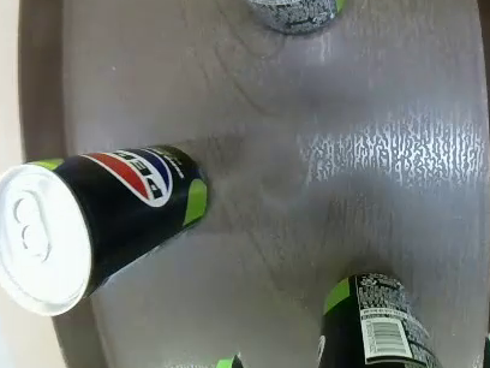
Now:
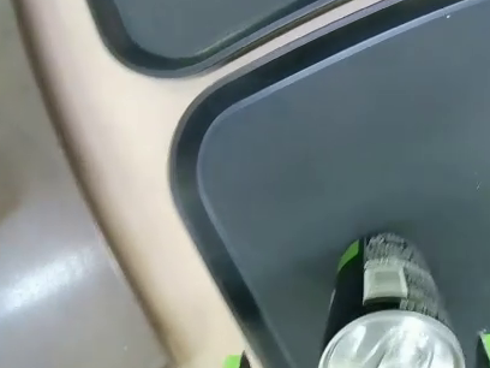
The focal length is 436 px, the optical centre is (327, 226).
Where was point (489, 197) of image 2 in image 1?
out of view
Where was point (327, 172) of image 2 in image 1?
out of view
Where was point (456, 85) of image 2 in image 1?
out of view
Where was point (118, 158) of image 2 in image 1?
out of view
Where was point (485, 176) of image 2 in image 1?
out of view
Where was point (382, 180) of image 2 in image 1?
out of view
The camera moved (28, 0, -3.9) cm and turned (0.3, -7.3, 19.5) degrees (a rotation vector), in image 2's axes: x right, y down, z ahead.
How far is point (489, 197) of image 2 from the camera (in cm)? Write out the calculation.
In image 1: out of view, so can't triangulate
Depth ≈ 23.7 cm
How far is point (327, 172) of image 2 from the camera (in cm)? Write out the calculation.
In image 1: out of view, so can't triangulate
Depth ≈ 24.2 cm
